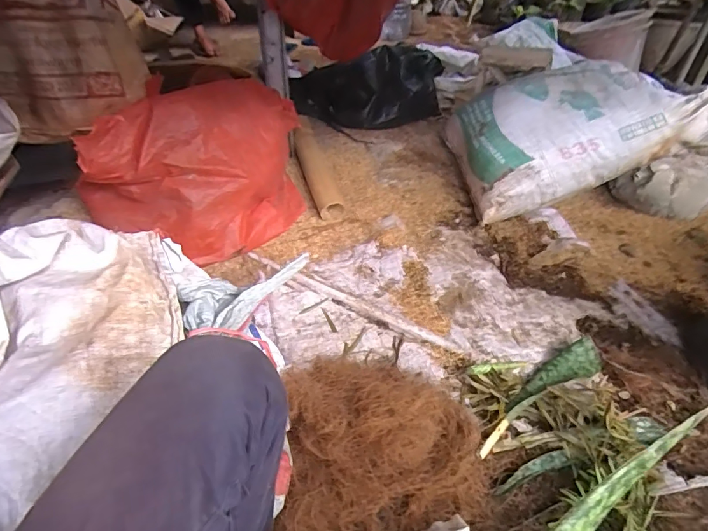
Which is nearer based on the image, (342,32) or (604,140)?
(604,140)

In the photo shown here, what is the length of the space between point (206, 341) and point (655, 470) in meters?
0.797

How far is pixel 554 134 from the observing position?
1192mm

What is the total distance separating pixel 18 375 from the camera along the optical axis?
0.569m

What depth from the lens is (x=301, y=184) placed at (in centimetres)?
138.5

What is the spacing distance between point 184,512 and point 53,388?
335mm

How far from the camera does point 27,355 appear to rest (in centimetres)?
59.7

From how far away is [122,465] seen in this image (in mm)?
320

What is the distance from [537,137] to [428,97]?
18.55 inches

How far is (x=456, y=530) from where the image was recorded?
1.964 ft

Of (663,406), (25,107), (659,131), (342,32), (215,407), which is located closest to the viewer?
(215,407)

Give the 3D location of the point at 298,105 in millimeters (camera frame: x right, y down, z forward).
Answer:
(-214, -619, 1710)

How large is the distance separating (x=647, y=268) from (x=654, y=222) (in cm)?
24.2

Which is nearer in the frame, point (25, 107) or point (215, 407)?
point (215, 407)

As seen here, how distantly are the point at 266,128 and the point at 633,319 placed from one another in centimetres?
97.9

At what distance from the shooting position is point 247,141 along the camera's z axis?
1.065 m

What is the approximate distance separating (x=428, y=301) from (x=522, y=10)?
7.149ft

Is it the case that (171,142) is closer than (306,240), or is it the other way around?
(171,142)

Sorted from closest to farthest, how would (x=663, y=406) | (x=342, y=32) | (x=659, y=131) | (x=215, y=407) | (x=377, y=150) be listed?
1. (x=215, y=407)
2. (x=663, y=406)
3. (x=659, y=131)
4. (x=342, y=32)
5. (x=377, y=150)

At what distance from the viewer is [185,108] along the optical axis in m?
0.963

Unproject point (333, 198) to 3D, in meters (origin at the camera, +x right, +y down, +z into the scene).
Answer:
(-0.064, -0.205, 1.347)

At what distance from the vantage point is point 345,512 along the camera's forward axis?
659 mm

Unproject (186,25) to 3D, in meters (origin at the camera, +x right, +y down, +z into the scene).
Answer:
(-0.808, -1.156, 2.128)
